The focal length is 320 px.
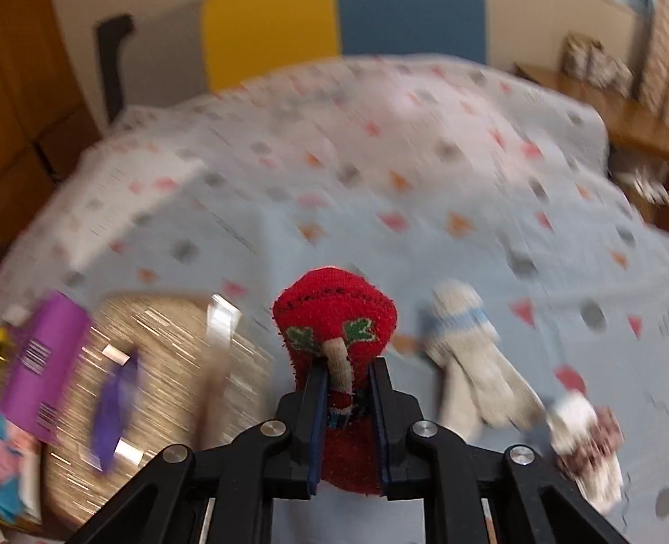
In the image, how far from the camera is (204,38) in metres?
0.68

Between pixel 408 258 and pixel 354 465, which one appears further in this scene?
pixel 408 258

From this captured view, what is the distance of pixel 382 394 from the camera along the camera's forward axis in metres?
0.09

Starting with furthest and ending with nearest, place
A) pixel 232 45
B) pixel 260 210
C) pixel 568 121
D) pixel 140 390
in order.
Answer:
pixel 232 45 → pixel 568 121 → pixel 260 210 → pixel 140 390

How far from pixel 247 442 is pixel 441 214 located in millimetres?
299

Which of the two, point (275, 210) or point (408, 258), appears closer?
point (408, 258)

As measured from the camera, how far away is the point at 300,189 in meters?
0.43

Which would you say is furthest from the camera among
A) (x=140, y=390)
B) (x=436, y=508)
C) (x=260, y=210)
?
(x=260, y=210)

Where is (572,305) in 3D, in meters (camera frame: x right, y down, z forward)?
(0.237, 0.031, 0.254)

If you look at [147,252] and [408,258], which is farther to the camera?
[147,252]

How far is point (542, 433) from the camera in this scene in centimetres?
18.8

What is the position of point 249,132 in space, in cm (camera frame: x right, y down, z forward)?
(-17.7, -28.8, 59.9)

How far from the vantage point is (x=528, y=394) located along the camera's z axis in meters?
0.20

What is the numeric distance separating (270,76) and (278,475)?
2.929ft

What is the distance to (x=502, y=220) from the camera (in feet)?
1.03

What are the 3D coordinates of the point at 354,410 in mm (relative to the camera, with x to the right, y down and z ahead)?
(7, 48, 103)

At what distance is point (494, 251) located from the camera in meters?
0.30

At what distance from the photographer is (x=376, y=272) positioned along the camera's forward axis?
0.30 m

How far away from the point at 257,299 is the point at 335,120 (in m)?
0.36

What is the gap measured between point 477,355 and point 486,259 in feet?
0.41

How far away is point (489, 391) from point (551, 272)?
165mm

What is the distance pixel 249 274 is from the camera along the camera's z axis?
32.8cm
